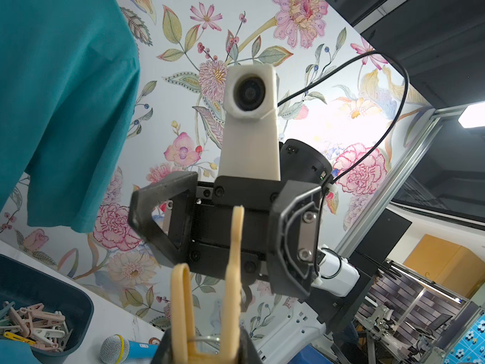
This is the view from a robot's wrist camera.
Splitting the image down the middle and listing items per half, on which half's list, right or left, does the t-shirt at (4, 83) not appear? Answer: Right.
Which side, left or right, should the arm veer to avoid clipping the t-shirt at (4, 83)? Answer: Right.
